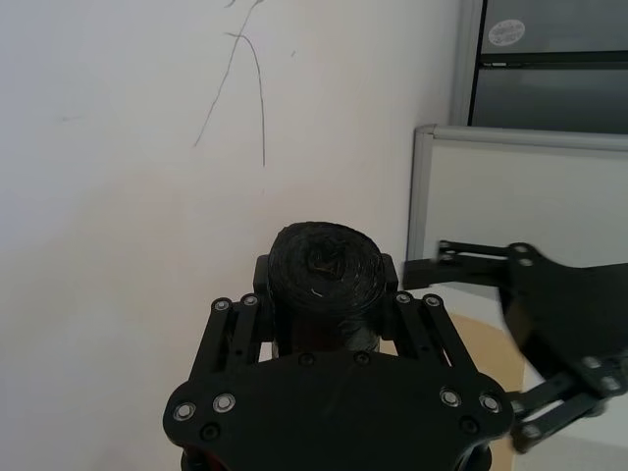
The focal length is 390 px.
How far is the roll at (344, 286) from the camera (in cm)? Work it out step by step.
True size ≈ 4.7 cm
Edges: (269, 290), (386, 284)
Apparent size = √((386 − 269)² + (290 − 284)²) = 117 px
Distance = focal length × true size ÷ apparent size = 390 × 4.7 ÷ 117 = 15.7 cm
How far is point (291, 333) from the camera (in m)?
0.154
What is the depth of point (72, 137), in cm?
19.6
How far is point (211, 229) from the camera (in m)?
0.307
